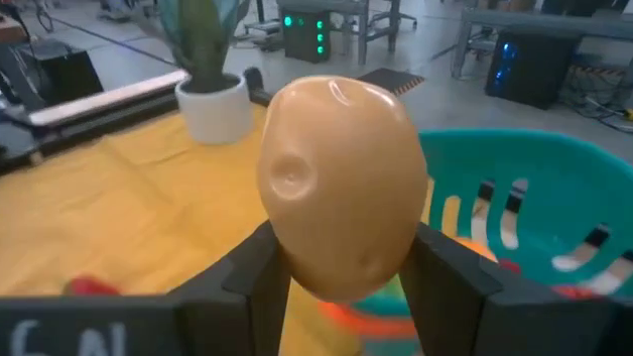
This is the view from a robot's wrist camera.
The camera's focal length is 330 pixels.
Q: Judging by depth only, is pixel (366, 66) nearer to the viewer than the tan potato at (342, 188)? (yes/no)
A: No
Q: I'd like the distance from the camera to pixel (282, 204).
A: I'd estimate 8.3 centimetres.
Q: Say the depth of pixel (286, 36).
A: About 352.5 centimetres.
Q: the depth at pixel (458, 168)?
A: That's 28.1 centimetres.
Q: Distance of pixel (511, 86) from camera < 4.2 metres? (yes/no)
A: Yes
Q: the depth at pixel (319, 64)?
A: 342.5 centimetres or so.
